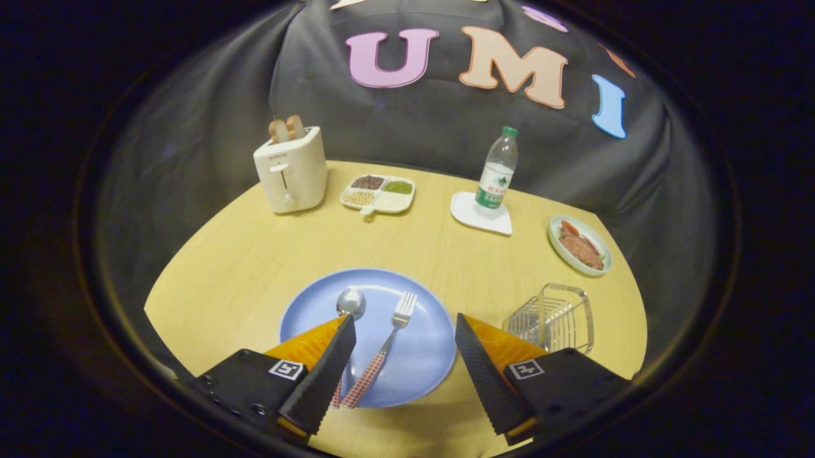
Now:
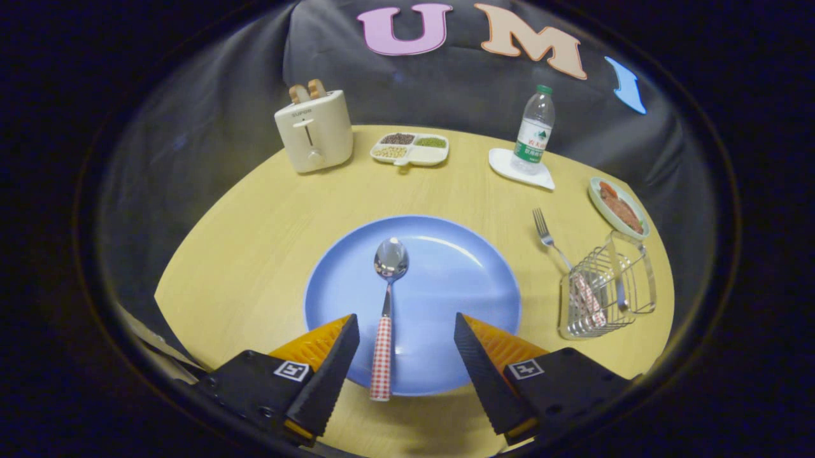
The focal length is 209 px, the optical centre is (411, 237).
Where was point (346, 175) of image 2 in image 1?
[317, 219]
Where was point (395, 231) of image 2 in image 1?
[355, 281]
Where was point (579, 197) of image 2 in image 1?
[537, 239]
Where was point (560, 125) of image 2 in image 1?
[528, 162]
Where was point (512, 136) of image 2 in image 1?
[477, 178]
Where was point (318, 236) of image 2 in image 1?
[290, 280]
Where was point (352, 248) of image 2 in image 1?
[318, 293]
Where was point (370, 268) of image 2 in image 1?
[333, 310]
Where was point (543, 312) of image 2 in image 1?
hidden
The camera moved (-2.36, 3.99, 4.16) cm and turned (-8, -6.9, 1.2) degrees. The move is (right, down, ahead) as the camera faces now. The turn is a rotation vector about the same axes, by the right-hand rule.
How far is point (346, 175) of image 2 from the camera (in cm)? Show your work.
In image 1: (317, 219)
Lens distortion: too large to triangulate
Depth ≈ 37.6 cm
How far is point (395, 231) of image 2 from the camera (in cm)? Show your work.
In image 1: (355, 281)
Lens distortion: too large to triangulate
Depth ≈ 25.6 cm
